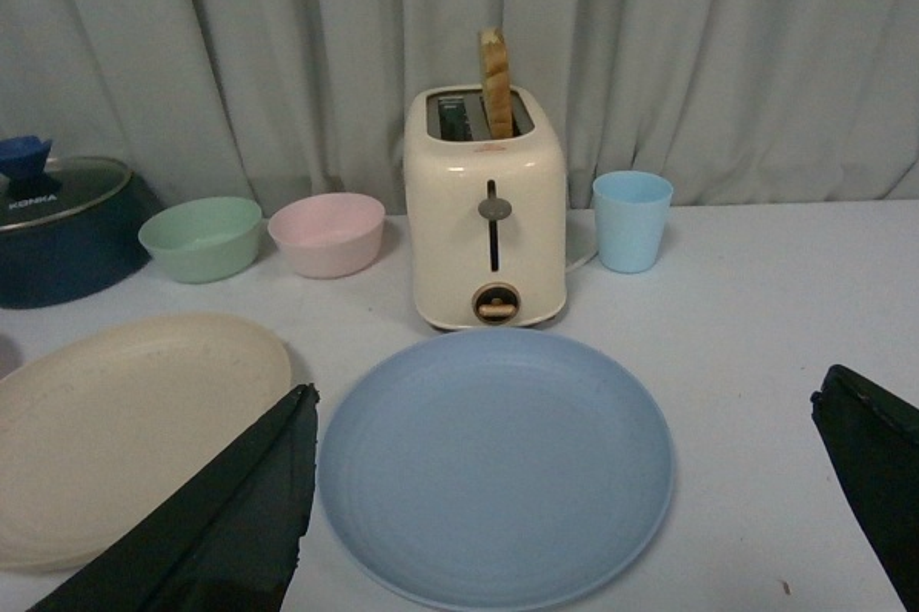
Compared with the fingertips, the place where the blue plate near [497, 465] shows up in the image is lower.
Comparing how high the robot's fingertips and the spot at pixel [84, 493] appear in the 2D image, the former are higher.
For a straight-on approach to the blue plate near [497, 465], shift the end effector 0.6 cm left and 25.6 cm down.
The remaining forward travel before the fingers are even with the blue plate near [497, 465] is 20.3 cm.
